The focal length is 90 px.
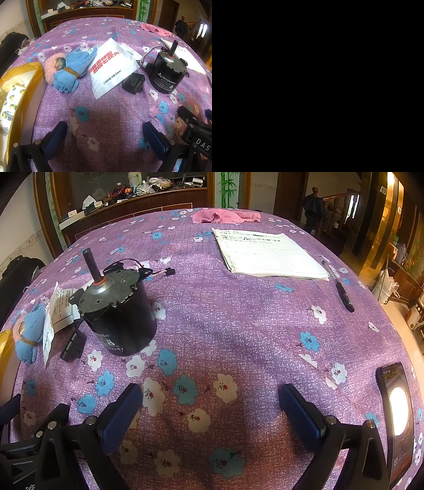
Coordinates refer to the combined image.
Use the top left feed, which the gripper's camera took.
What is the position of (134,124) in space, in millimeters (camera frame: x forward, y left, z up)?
(108, -38, -49)

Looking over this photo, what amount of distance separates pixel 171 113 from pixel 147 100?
0.049m

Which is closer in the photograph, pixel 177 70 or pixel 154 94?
pixel 177 70

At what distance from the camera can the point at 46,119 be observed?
107mm

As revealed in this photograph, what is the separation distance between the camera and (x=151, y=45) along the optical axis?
24.7 centimetres

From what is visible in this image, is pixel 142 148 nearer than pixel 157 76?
Yes

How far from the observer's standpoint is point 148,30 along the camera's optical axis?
0.375 m

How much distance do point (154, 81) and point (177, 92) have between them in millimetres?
61

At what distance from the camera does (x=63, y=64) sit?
0.138 meters

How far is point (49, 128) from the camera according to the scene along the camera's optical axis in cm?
9.9

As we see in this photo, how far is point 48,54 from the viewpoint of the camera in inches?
7.53

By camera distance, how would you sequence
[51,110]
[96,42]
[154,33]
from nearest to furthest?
[51,110], [96,42], [154,33]

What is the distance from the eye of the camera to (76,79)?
0.138 m

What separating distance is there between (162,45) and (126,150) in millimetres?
349

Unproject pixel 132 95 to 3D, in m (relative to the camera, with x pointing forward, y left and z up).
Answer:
(0.136, -0.040, -0.013)

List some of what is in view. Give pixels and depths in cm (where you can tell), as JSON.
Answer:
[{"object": "white glove packet", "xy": [111, 66], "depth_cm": 13.0}, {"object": "pink towel", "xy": [155, 30], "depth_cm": 36.0}, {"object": "black motor", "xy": [168, 72], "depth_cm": 11.4}, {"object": "yellow box", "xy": [23, 84]}, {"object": "rolled blue knit cloth", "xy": [72, 68], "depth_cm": 12.7}, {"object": "pink fluffy keychain", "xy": [51, 66], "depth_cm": 13.2}]

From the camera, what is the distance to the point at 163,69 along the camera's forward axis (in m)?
0.118

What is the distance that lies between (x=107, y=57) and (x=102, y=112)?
0.268ft
